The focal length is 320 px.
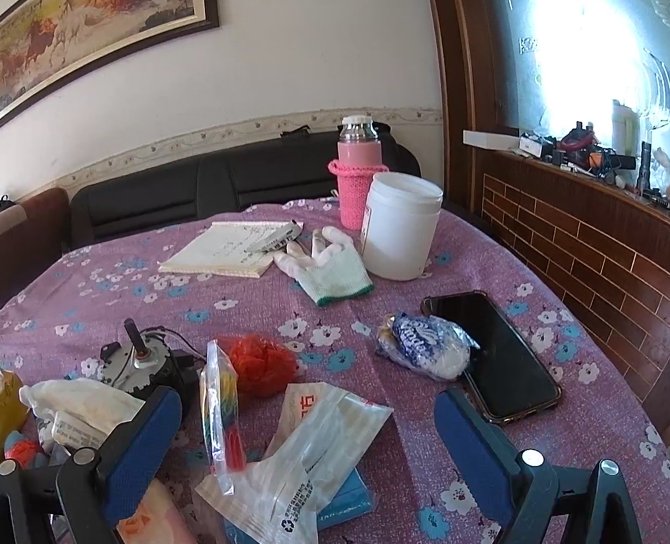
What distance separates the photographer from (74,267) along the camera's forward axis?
1.660 feet

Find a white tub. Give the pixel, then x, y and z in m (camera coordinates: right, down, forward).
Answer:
(400, 232), at (0.070, -0.043, 0.330)

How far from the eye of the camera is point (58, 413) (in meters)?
0.112

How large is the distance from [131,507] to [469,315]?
0.976 feet

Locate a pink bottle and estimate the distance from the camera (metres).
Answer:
(359, 175), 0.456 metres

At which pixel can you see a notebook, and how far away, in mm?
(230, 252), 467 mm

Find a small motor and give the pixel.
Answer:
(142, 361)

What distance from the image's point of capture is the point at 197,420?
0.663ft

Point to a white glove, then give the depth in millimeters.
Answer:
(328, 262), 349 millimeters

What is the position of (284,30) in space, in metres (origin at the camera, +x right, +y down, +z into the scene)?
(-0.227, -1.277, 1.290)

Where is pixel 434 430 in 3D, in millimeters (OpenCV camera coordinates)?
(70, 106, 189)

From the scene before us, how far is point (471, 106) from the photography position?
1.153 meters

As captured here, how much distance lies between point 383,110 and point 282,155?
2.075 feet

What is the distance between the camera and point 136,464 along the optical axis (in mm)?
62

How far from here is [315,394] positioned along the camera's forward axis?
0.180m

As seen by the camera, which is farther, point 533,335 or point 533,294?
point 533,294

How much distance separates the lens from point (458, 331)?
0.763 ft

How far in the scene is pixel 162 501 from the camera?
0.120m

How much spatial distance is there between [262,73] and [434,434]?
1713 mm

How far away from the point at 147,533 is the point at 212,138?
1.714 meters

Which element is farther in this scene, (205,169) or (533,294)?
(205,169)

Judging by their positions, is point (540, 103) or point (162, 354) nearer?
point (162, 354)

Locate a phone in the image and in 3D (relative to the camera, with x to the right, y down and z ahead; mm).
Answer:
[493, 355], at (134, 67, 234)
